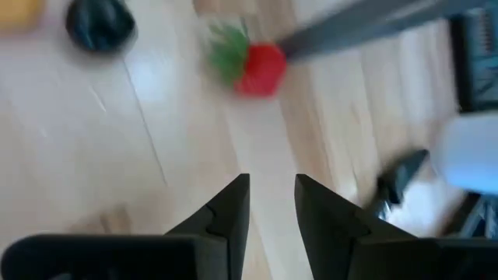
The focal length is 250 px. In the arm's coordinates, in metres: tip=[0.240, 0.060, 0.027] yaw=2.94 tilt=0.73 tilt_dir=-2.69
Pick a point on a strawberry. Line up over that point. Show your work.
Strawberry: at (263, 69)
Where the gripper would land: (225, 177)
Error right in the image ~ 0.012 m
Error up in the image ~ 0.058 m
Image right, in the arm's axes = (cos(yaw), sin(yaw)) = (cos(2.94), sin(2.94)) = (-0.980, 0.200)
Image up, in the arm's axes = (-sin(yaw), cos(yaw)) = (-0.200, -0.980)
Move = error right * image right + error up * image up = 0.012 * (-0.980, 0.200) + 0.058 * (-0.200, -0.980) = (-0.023, -0.054) m
Goal = tip + move = (0.240, 0.060) + (-0.023, -0.054) = (0.217, 0.006) m
Distance to move = sqrt((-0.023)**2 + (-0.054)**2) = 0.059 m
Lined up already (within 0.02 m)? 0.059 >= 0.02, so no
